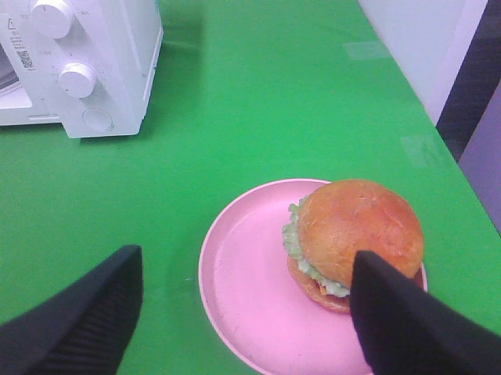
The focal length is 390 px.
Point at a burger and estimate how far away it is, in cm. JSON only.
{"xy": [355, 238], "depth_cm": 31.0}
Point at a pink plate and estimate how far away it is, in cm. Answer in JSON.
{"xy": [250, 305], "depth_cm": 37.0}
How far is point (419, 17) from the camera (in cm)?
56.9
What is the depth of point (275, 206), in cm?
44.3
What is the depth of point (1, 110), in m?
0.51
